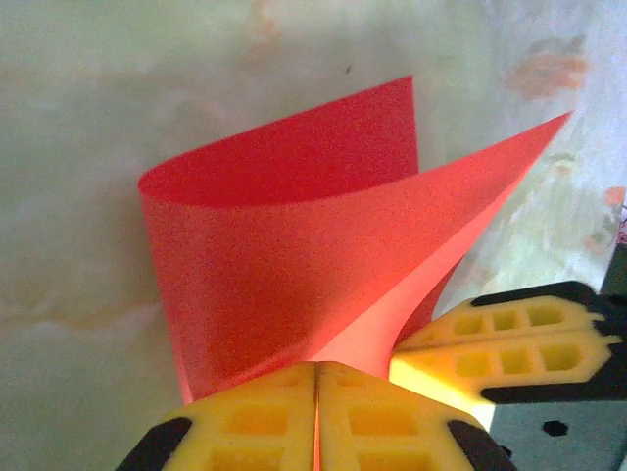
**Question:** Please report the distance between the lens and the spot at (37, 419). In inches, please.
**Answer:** 2.5 in, roughly.

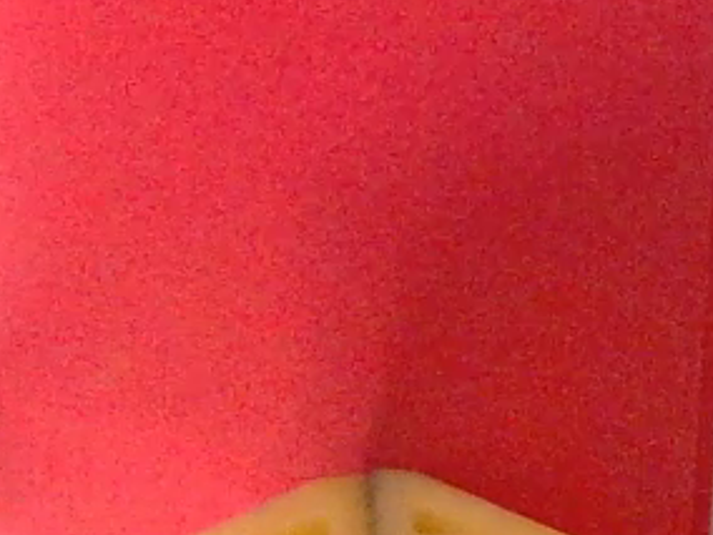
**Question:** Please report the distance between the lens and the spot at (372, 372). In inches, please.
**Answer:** 3.6 in, roughly.

